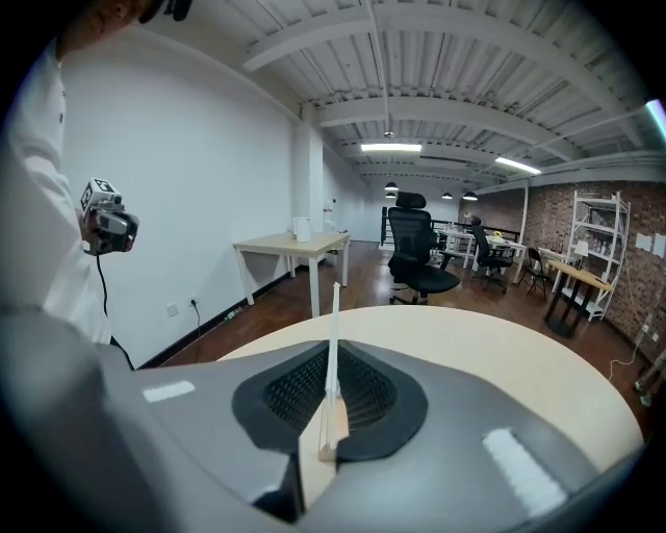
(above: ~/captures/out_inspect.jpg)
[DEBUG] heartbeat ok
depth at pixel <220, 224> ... 1.26 metres
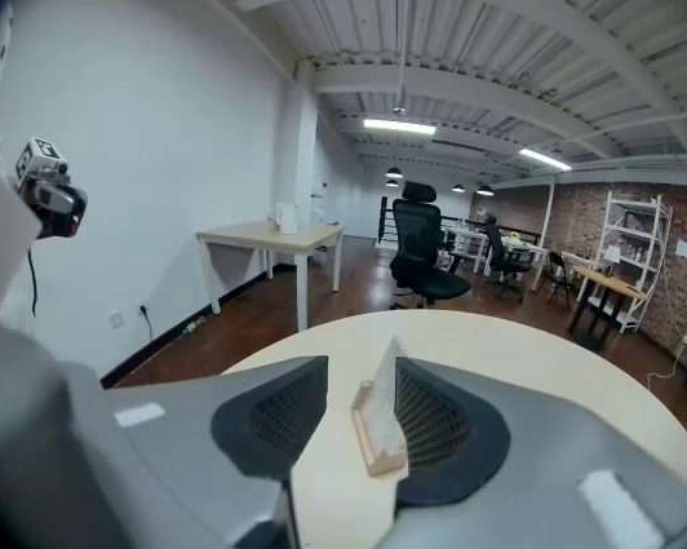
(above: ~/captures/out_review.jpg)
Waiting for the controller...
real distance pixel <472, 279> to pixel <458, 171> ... 3.70 metres
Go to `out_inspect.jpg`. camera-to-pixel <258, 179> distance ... 1.61 metres
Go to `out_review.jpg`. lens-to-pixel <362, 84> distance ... 1.83 metres
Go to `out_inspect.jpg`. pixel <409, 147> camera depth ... 2.36 metres
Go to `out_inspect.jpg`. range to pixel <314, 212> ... 2.57 metres
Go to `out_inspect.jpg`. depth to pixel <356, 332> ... 0.36 metres
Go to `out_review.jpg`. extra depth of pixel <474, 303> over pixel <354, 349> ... 1.73 metres
